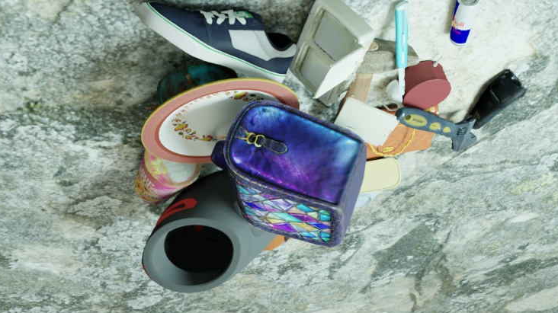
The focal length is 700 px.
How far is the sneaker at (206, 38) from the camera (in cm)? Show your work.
Edges: (140, 4), (292, 61)
Actual size across the line of sight ≈ 21.5 cm
Apparent size = √((292 − 140)² + (61 − 4)²) = 162 px
Depth = focal length × actual size / apparent size = 700 × 21.5 / 162 = 92.9 cm
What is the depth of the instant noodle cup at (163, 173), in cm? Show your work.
Edges: (141, 161), (198, 176)
Actual size across the line of sight ≈ 9.9 cm
Apparent size = √((198 − 141)² + (176 − 161)²) = 59 px
Depth = focal length × actual size / apparent size = 700 × 9.9 / 59 = 117.5 cm
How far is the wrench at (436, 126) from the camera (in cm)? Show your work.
Edges: (400, 122), (476, 137)
Actual size across the line of sight ≈ 13.7 cm
Apparent size = √((476 − 400)² + (137 − 122)²) = 77 px
Depth = focal length × actual size / apparent size = 700 × 13.7 / 77 = 124.5 cm
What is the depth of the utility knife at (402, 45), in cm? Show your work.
Edges: (401, 0), (401, 101)
Actual size across the line of sight ≈ 15.2 cm
Apparent size = 101 − 0 = 101 px
Depth = focal length × actual size / apparent size = 700 × 15.2 / 101 = 105.3 cm
